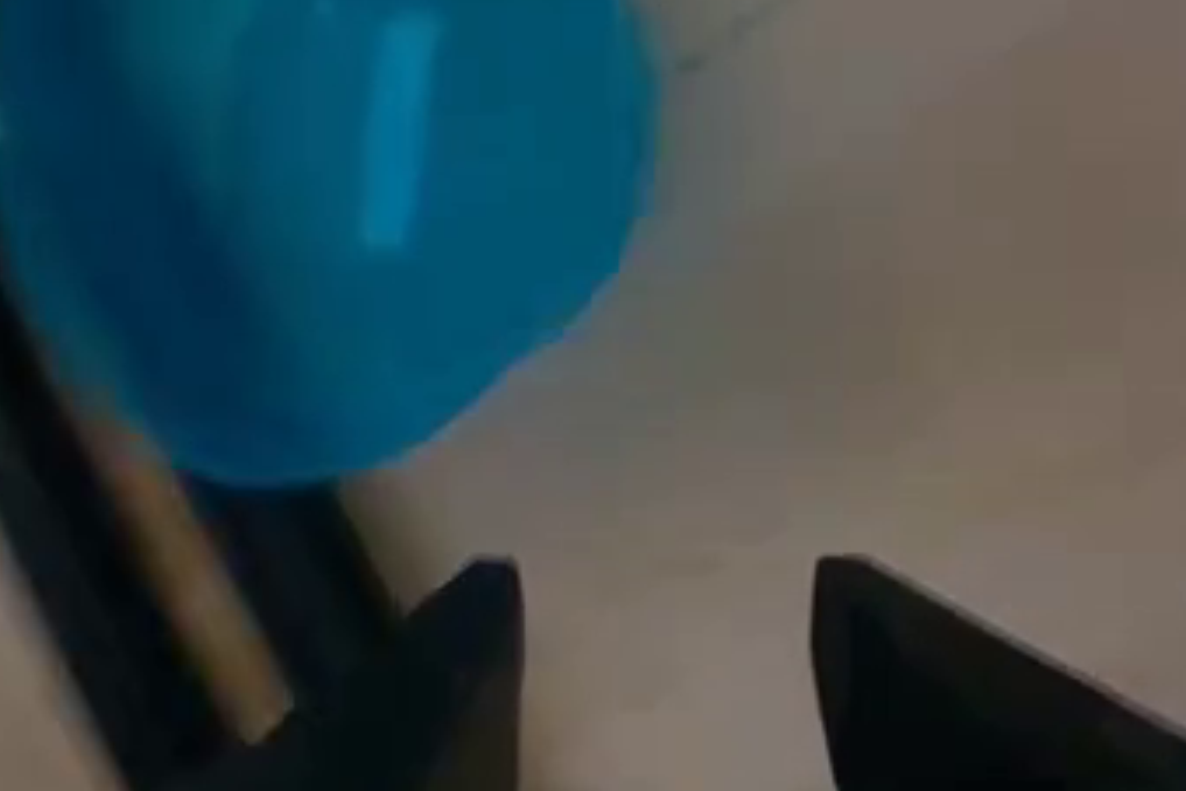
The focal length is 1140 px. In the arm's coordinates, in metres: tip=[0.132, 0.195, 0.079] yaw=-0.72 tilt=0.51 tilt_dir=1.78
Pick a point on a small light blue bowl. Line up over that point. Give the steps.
Small light blue bowl: at (313, 113)
Spot straight below the gripper: (846, 500)
Error right in the picture ~ -0.100 m
Error up in the picture ~ 0.071 m
Picture right, in the arm's axes = (cos(yaw), sin(yaw)) = (cos(-0.72), sin(-0.72)) = (0.752, -0.659)
Picture up, in the arm's axes = (-sin(yaw), cos(yaw)) = (0.659, 0.752)
Move = error right * picture right + error up * picture up = -0.100 * (0.752, -0.659) + 0.071 * (0.659, 0.752) = (-0.028, 0.119) m
Goal = tip + move = (0.132, 0.195) + (-0.028, 0.119) = (0.104, 0.314) m
Distance to move = sqrt((-0.028)**2 + 0.119**2) = 0.122 m
Lined up before moving (within 0.02 m)? 0.122 >= 0.02, so no
